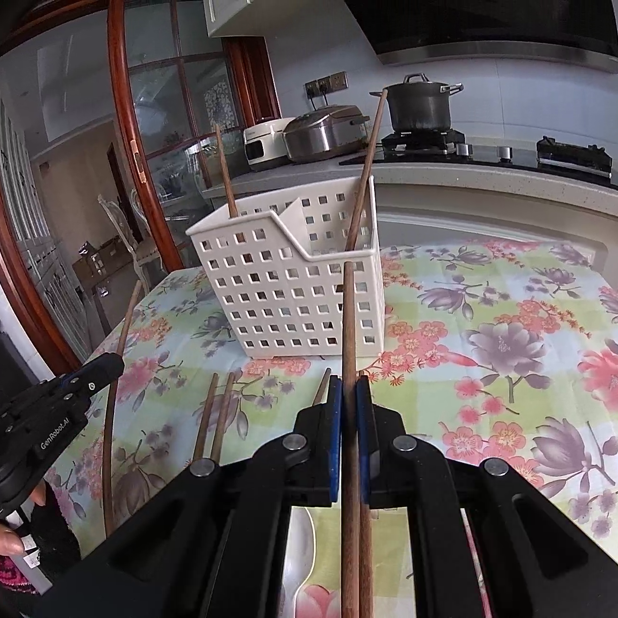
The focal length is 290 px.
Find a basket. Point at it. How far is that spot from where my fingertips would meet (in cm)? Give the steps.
Where the fingertips would meet: pixel (349, 395), depth ≈ 12.9 cm
Basket: pixel (288, 295), depth ≈ 23.6 cm
Forward = object depth − fingertip depth = 23.6 − 12.9 = 10.7 cm
Right of the fingertips ≈ -4.9 cm
Down from the fingertips ≈ -5.2 cm
Distance = √(forward² + right² + down²) = √(10.7² + (-4.9)² + (-5.2)²) = 12.9 cm
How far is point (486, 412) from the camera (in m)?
0.199
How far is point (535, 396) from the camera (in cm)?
19.8
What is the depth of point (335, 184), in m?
0.250
